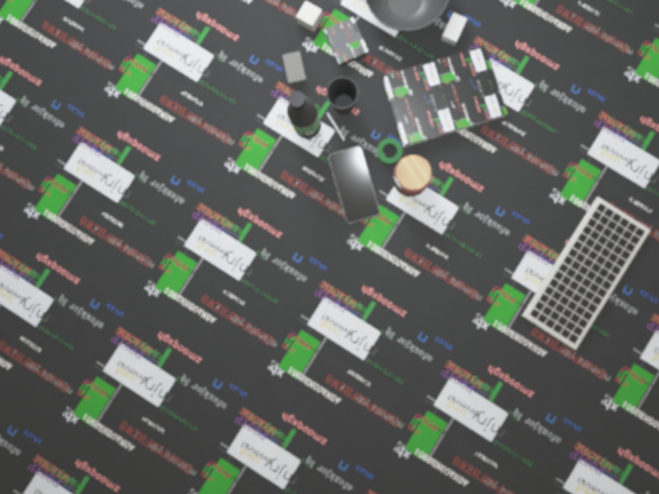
how far the box @ (294,68) from the spot at pixel (177,225)
A rough figure will do.
Answer:
approx 0.4 meters
Work out how far the phone @ (354,185) is from the camera's viewpoint. A rough figure will do.
Answer:
The camera is 1.5 meters from the phone @ (354,185).
Any idea how far the jar @ (411,176) is from the spot at pixel (89,362)? A rough figure will do.
Answer:
About 0.8 meters apart.
